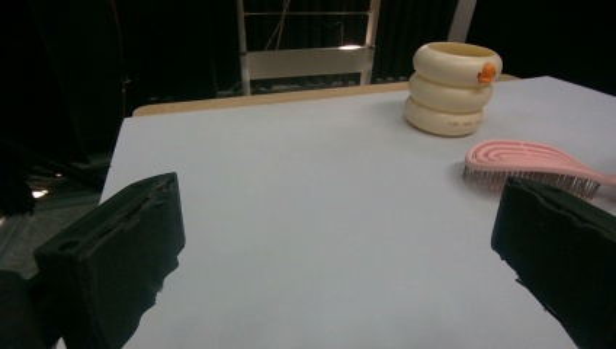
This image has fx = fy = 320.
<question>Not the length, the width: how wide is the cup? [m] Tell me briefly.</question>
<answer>Approximately 0.098 metres.</answer>
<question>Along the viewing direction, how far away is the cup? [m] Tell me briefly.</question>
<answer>Approximately 0.357 metres.</answer>
